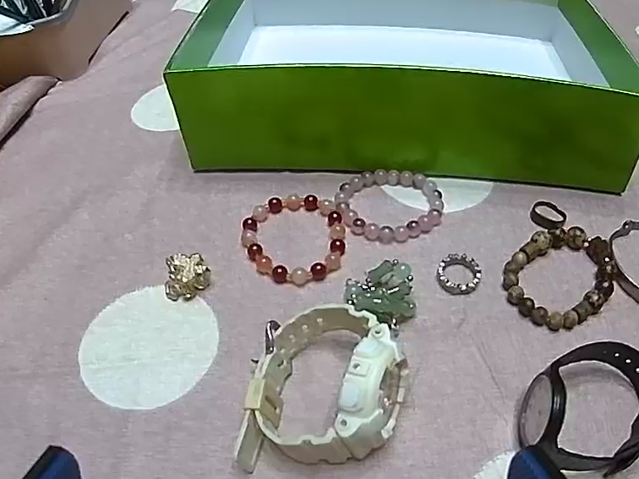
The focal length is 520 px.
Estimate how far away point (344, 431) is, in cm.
18.1
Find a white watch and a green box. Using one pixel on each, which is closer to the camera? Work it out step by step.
White watch: at (374, 389), depth ≈ 18.1 cm
Green box: at (256, 98), depth ≈ 26.5 cm
Compare the depths: 18.1 < 26.5
Answer: white watch
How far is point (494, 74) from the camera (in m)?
0.229
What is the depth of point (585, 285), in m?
0.242
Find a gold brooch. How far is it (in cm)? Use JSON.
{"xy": [190, 274], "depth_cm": 25.2}
